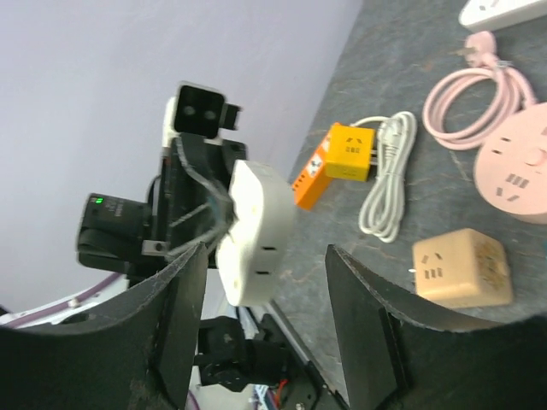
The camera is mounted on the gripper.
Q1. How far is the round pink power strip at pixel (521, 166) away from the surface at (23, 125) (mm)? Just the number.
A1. 724

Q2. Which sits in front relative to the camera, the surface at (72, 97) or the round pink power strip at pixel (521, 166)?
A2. round pink power strip at pixel (521, 166)

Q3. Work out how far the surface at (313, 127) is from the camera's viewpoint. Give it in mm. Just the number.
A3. 691

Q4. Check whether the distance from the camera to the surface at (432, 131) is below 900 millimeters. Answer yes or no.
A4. Yes

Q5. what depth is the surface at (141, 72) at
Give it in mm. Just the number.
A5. 629

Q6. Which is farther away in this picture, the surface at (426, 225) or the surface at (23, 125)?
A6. surface at (23, 125)

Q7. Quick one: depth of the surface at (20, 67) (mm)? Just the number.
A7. 561

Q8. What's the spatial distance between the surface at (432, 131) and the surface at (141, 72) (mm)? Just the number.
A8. 523

